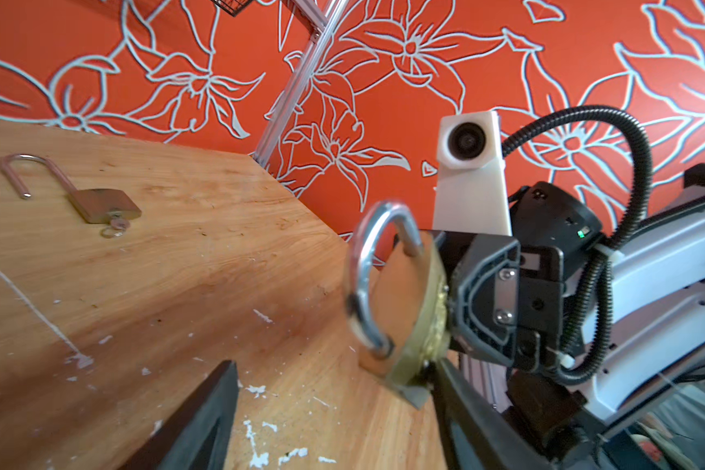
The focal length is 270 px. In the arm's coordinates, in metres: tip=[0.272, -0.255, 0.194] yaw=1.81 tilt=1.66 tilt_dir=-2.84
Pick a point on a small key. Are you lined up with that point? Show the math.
Small key: at (117, 226)
Where the gripper would land if lowered vertically: below the picture
Gap right in the picture ~ -0.195 m
Gap up in the picture ~ 0.231 m
Picture right, in the arm's axes = (cos(yaw), sin(yaw)) = (cos(1.81), sin(1.81)) = (-0.237, 0.972)
Picture up, in the arm's axes = (-sin(yaw), cos(yaw)) = (-0.972, -0.237)
Move = gap right * picture right + gap up * picture up = -0.195 * (-0.237, 0.972) + 0.231 * (-0.972, -0.237) = (-0.178, -0.244) m
Goal = tip + move = (0.272, -0.255) + (-0.178, -0.244) = (0.094, -0.499) m
Length of the move = sqrt((-0.178)**2 + (-0.244)**2) = 0.302 m
Lined up (within 0.02 m)? 0.302 >= 0.02, so no
